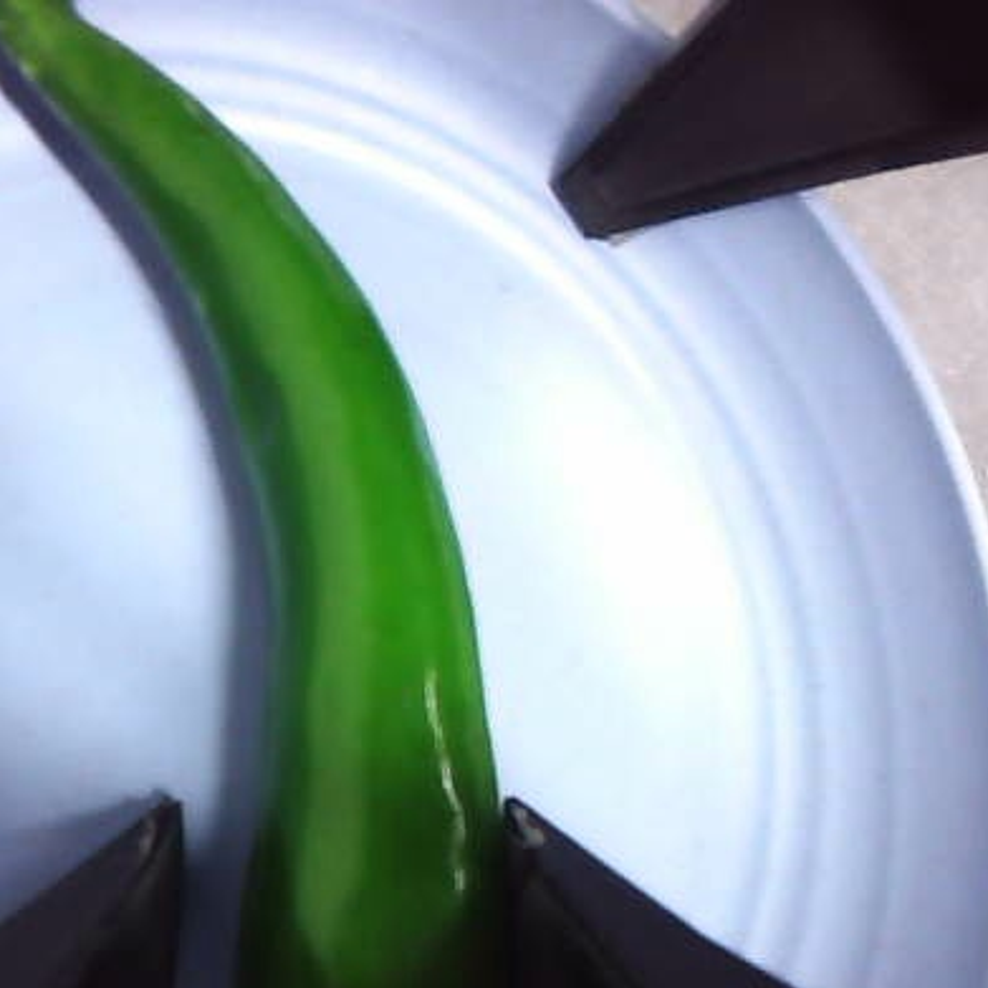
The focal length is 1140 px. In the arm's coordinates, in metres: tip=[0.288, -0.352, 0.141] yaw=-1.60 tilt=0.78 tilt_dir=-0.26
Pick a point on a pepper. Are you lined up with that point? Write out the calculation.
Pepper: at (360, 635)
Spot straight below the gripper: (339, 839)
Gap right in the image: about -0.001 m
Gap up in the image: about 0.020 m
Image right, in the arm's axes = (cos(yaw), sin(yaw)) = (cos(-1.60), sin(-1.60)) = (-0.029, -1.000)
Image up, in the arm's axes = (-sin(yaw), cos(yaw)) = (1.000, -0.029)
Move = gap right * image right + gap up * image up = -0.001 * (-0.029, -1.000) + 0.020 * (1.000, -0.029) = (0.020, 0.000) m
Target = tip + move = (0.288, -0.352) + (0.020, 0.000) = (0.308, -0.352) m
Length of the move = sqrt(0.020^2 + 0.000^2) = 0.02000 m
Lined up (within 0.02 m)? 0.02000 >= 0.02, so no
